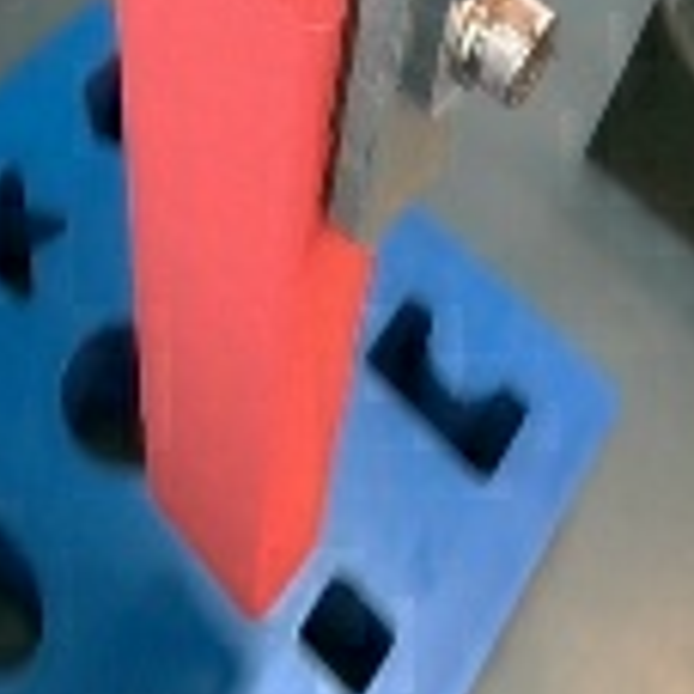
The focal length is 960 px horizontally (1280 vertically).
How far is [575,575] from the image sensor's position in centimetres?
36.9

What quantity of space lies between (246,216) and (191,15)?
0.03 metres

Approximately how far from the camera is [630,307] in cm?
42.9

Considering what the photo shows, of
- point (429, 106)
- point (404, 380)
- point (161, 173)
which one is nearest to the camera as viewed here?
point (429, 106)

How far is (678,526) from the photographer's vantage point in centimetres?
38.8

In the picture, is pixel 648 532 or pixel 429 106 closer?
pixel 429 106

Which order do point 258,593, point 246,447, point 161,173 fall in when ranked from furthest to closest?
point 258,593, point 246,447, point 161,173

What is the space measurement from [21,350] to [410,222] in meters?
0.14

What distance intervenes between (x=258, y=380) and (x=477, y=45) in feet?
0.24

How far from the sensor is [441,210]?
430mm

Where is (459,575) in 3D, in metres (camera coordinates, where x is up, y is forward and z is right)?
(-0.052, 0.304, 0.033)

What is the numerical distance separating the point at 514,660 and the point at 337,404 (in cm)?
17.6

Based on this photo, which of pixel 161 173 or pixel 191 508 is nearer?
pixel 161 173

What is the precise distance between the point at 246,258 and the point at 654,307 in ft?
1.03

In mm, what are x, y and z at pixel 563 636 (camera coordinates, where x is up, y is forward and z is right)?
(-76, 358, 75)

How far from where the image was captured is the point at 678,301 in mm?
436

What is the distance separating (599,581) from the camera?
0.37 m

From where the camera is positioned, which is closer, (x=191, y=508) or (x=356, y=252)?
(x=356, y=252)

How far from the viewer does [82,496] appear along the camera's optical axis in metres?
0.29

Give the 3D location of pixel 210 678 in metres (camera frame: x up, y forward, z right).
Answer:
(-0.071, 0.274, -0.039)

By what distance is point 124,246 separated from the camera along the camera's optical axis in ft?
1.07

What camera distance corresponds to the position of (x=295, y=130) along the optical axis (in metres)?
0.13
